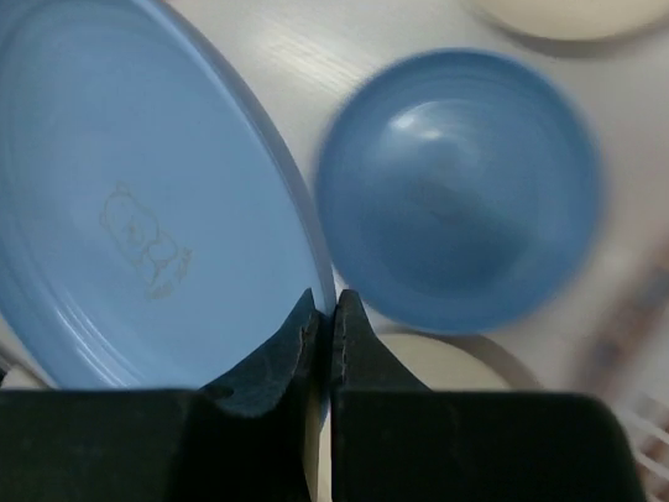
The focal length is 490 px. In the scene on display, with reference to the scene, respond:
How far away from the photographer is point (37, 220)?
8.32 inches

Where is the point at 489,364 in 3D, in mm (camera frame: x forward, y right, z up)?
(363, 116, -85)

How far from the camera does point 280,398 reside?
0.069 meters

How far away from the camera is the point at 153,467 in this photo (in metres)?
0.031

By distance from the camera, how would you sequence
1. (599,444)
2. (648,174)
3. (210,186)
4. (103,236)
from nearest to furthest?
(599,444) < (210,186) < (103,236) < (648,174)

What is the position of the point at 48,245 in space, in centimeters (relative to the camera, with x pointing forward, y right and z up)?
(21.5, -12.5, 0.2)

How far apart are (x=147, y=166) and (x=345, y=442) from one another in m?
0.161

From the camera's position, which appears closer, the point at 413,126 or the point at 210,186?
the point at 210,186

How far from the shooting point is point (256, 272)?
0.163 m

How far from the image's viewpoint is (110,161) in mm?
180

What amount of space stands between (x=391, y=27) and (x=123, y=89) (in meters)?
0.252

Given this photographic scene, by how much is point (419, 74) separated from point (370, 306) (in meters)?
0.177

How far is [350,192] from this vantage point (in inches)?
14.96

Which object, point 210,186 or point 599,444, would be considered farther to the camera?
point 210,186

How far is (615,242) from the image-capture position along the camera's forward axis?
1.069 feet

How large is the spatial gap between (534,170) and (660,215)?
0.284ft

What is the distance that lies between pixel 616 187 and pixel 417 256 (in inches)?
5.72

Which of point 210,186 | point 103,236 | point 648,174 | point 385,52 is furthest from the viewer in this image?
point 385,52

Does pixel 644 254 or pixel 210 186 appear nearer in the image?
pixel 210 186

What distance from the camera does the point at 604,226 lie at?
32.7cm

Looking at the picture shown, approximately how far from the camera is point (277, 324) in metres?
0.165

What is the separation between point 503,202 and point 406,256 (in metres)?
0.082

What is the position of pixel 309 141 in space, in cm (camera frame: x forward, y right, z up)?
(38.6, -1.9, 8.7)
